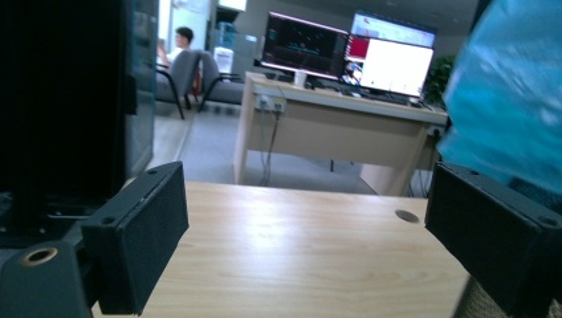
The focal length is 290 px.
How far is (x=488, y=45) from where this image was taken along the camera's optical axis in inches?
5.26

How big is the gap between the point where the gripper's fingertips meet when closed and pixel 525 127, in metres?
0.094

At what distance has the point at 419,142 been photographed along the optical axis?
6.164 feet

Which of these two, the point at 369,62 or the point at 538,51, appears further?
the point at 369,62

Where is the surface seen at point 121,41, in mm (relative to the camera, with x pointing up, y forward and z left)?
(450, 1093, 610)

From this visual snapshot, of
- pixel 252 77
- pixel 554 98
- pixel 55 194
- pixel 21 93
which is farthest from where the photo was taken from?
pixel 252 77

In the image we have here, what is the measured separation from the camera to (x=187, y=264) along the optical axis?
0.360 m

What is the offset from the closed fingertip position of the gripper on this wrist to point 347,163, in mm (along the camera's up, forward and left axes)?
(-36, 2740, -657)

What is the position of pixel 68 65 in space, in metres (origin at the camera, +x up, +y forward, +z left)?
(0.354, 1.075, 0.801)

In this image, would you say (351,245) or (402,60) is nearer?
(351,245)

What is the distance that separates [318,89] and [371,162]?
59.3cm

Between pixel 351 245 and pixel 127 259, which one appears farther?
pixel 351 245

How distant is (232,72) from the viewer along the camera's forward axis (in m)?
4.253

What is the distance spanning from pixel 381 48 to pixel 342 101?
67.3 centimetres

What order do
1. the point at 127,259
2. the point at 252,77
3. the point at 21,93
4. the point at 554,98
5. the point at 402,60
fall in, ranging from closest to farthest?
1. the point at 127,259
2. the point at 554,98
3. the point at 21,93
4. the point at 252,77
5. the point at 402,60

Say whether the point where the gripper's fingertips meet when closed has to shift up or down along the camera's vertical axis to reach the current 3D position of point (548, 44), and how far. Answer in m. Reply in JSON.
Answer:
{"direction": "up", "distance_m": 0.054}

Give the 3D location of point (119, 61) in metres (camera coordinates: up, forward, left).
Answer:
(0.383, 1.120, 0.630)

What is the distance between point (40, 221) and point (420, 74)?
240.7 centimetres

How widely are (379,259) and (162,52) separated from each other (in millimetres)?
3584

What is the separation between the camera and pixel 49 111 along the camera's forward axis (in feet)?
3.735

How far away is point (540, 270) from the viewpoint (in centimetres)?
6.1

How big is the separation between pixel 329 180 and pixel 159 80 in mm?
2039

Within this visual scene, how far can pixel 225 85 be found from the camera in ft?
11.939

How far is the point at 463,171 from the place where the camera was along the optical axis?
85mm

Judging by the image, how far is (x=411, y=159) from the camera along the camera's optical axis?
1.929 m

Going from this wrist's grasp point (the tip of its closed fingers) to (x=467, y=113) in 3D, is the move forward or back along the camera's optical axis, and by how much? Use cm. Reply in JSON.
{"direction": "forward", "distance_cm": 2.6}

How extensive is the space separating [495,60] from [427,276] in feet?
1.266
